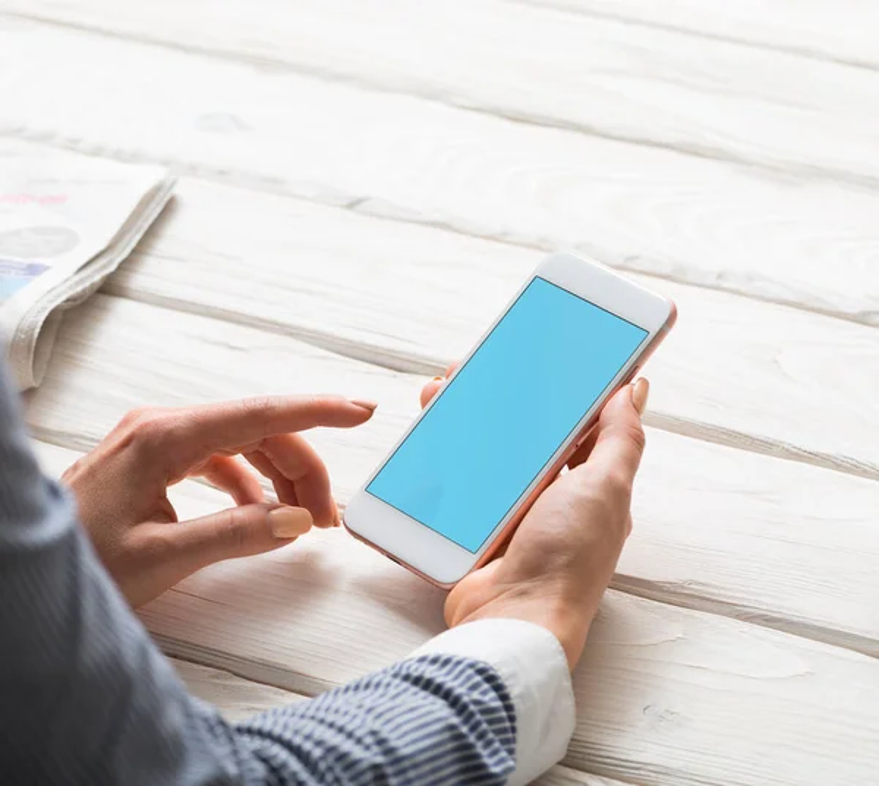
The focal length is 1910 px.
The white smartphone at x=509, y=417 lies at roughly 0.643 m from the camera.
